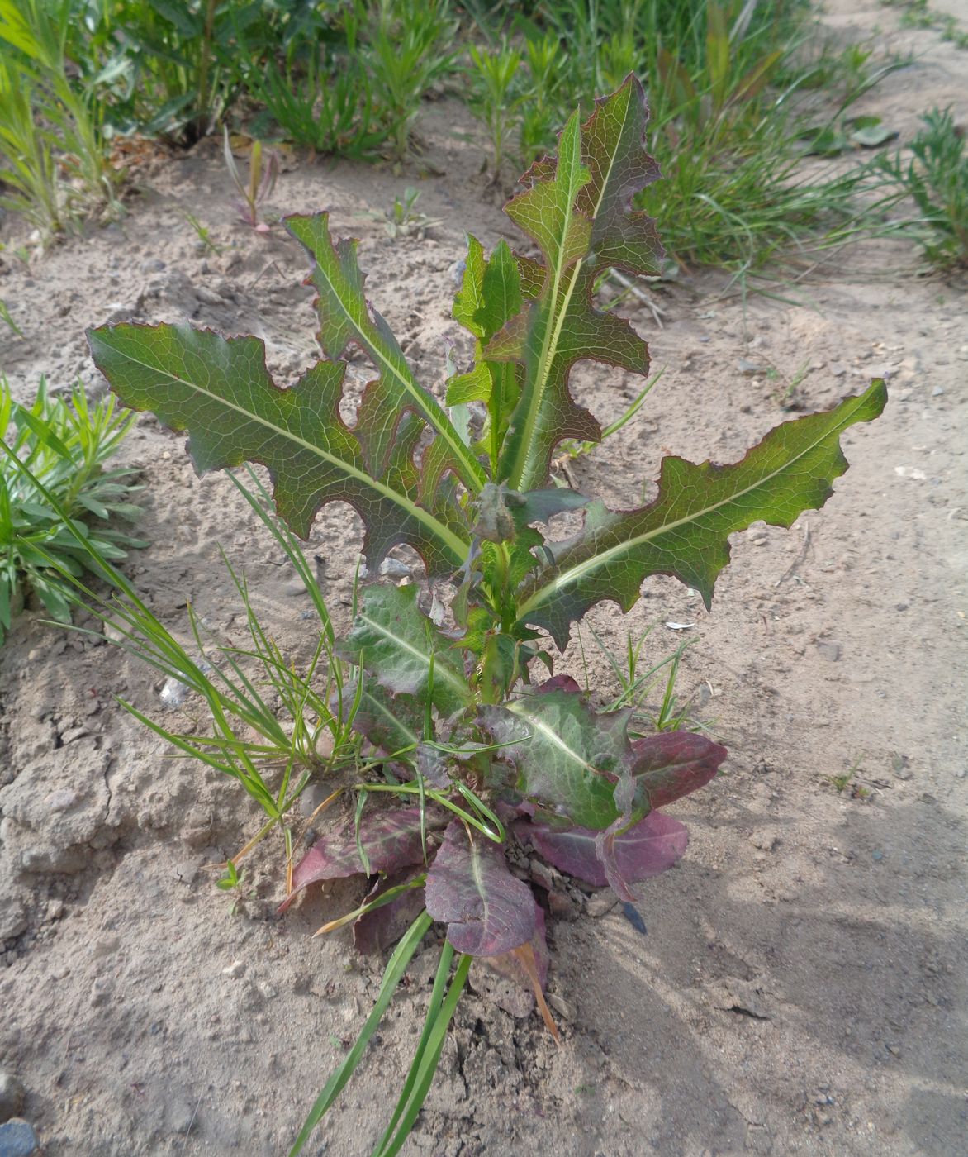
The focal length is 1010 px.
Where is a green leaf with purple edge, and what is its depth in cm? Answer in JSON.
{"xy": [571, 269], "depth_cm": 28.5}
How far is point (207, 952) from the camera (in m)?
0.309
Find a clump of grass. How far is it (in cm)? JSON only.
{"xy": [234, 682], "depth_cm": 36.3}
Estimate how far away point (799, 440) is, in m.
0.278
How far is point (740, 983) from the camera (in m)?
0.312
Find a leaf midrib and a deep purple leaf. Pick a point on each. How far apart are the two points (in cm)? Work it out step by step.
Leaf midrib: at (554, 331), depth ≈ 28.8 cm
Deep purple leaf: at (627, 848), depth ≈ 31.3 cm
Offset in the image plane ≈ 15.5 cm
Depth offset = 31.3 − 28.8 = 2.5 cm
Straight-line distance = √(offset in the image plane² + depth offset²) = √(15.5² + 2.5²) = 15.7 cm
